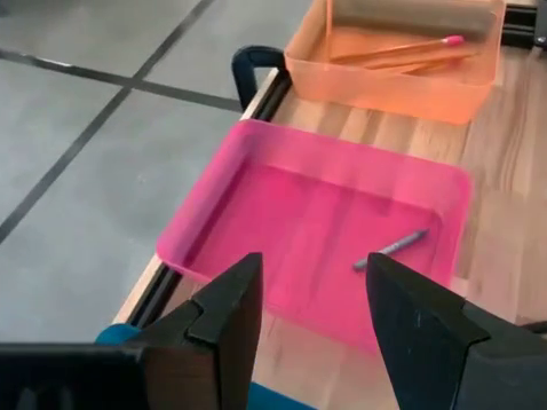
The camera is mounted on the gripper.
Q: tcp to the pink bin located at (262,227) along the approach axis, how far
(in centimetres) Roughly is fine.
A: I'd say 29 cm.
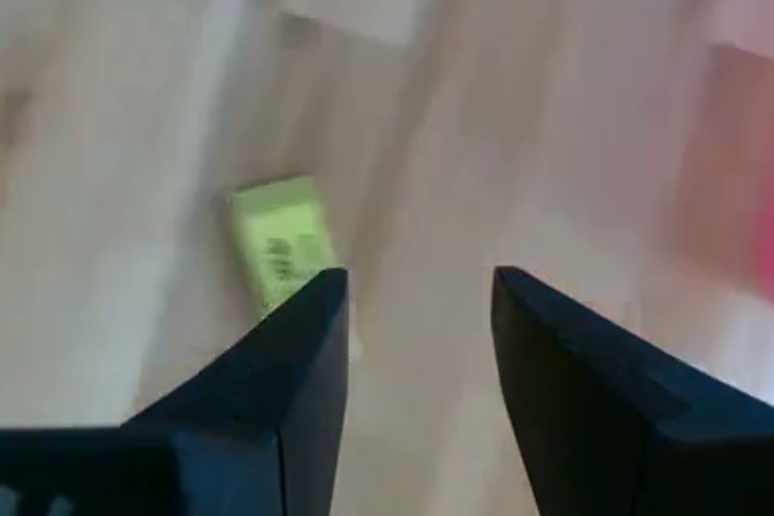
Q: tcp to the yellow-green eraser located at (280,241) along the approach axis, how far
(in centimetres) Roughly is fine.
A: I'd say 5 cm.
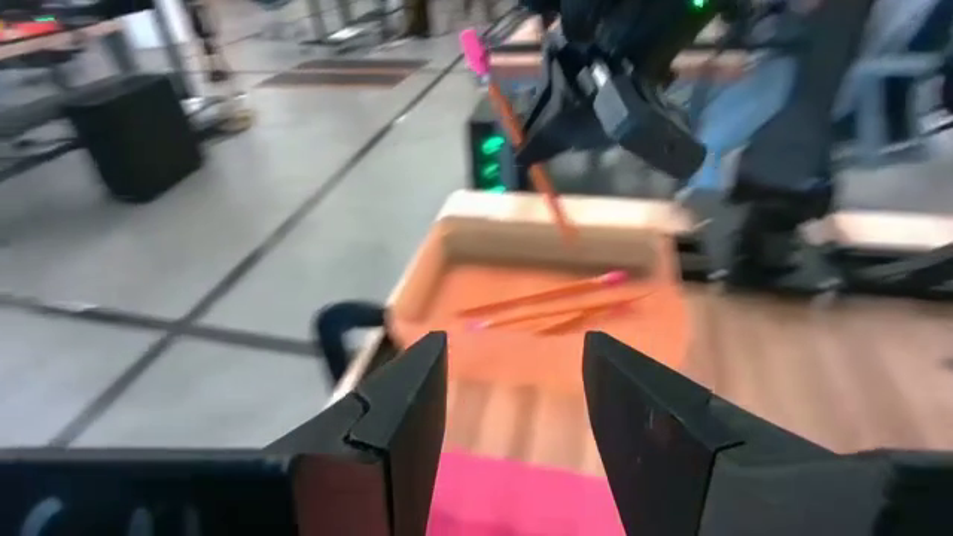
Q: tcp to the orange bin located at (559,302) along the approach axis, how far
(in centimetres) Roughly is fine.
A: I'd say 39 cm.
